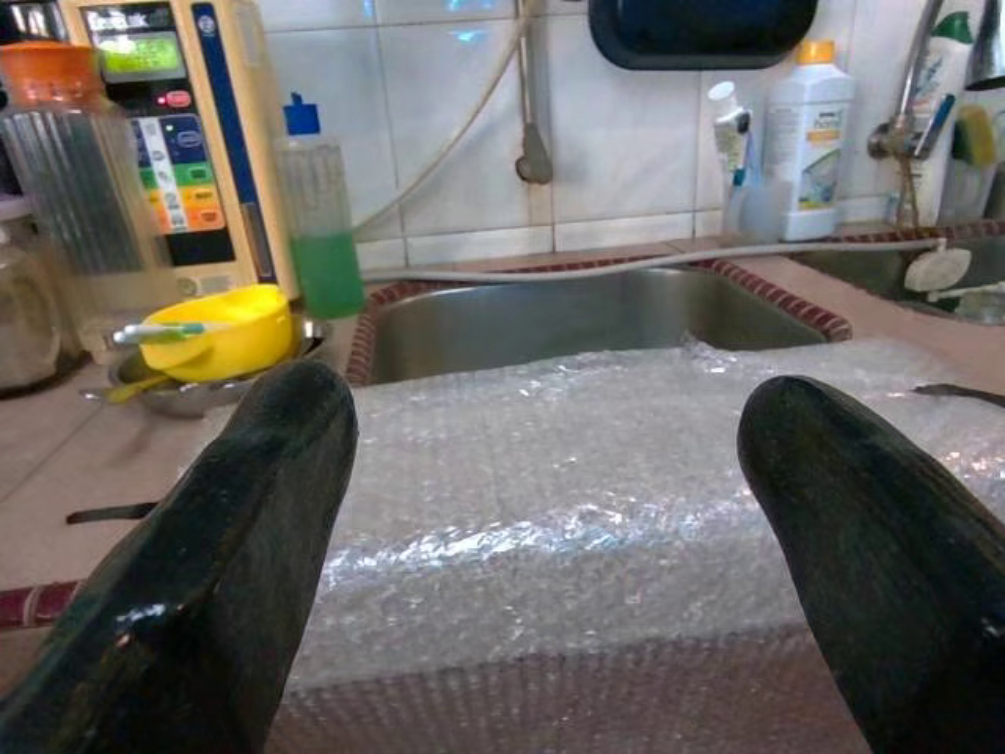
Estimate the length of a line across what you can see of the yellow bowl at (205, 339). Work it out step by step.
Physical size ≈ 10.8 cm
Edges: (143, 354), (291, 319)
Size in pixels = √((291 - 143)² + (354 - 319)²) = 152 px
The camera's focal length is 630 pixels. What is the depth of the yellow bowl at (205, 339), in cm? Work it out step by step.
Depth = focal length · physical size / size in pixels = 630 · 10.8 / 152 = 44.8 cm
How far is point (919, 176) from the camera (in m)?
0.797
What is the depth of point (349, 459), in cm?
9.9
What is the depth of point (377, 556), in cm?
29.0
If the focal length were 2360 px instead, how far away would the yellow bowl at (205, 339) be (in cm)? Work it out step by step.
Depth = focal length · physical size / size in pixels = 2360 · 10.8 / 152 = 167.7 cm
